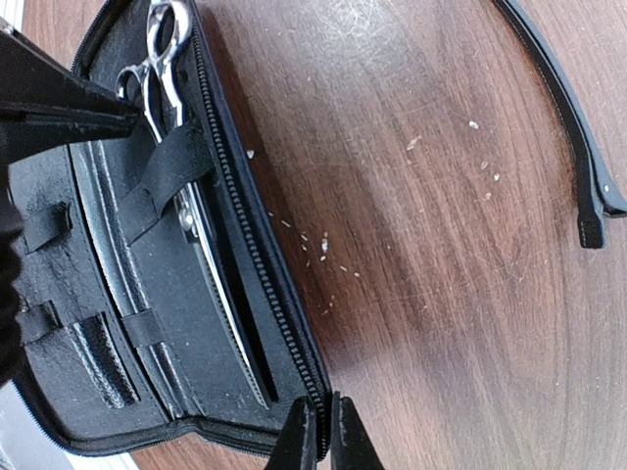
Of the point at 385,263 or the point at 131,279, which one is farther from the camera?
the point at 131,279

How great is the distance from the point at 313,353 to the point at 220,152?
6.8cm

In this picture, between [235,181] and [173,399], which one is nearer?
[235,181]

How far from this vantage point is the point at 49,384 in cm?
15.3

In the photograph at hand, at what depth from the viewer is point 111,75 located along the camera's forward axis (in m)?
0.137

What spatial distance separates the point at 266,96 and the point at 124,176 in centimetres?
7.7

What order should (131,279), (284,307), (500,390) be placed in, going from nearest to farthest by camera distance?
(284,307) → (500,390) → (131,279)

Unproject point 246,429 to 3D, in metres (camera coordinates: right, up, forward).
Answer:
(-0.031, -0.086, 0.126)

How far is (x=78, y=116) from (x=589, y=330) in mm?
215

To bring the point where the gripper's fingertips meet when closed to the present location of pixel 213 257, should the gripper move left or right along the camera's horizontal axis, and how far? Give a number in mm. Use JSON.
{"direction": "left", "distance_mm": 37}

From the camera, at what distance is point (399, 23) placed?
0.372ft

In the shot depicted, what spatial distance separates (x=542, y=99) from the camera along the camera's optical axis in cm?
10.4

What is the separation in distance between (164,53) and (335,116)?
0.240 ft

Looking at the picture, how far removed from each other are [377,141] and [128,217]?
0.383 feet

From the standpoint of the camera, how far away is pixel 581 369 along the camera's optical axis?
11.0 centimetres

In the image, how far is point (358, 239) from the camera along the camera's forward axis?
0.128 meters

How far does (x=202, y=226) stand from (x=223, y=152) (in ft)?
0.086

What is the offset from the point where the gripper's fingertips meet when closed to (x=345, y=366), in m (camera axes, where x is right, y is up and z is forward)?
(0.010, -0.004, 0.044)

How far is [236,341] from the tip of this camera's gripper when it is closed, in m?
0.039

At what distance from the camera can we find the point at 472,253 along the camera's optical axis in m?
0.118

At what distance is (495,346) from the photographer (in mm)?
120

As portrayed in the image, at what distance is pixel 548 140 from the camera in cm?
10.5

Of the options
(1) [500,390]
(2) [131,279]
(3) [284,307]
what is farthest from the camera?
(2) [131,279]

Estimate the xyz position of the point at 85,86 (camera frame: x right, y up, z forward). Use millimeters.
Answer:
(-76, 48, 83)

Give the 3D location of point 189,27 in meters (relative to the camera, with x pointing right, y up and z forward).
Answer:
(-0.048, 0.076, 0.101)

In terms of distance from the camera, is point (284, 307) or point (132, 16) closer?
point (284, 307)

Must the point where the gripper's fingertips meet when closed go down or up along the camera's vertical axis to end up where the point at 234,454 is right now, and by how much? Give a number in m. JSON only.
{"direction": "down", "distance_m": 0.075}
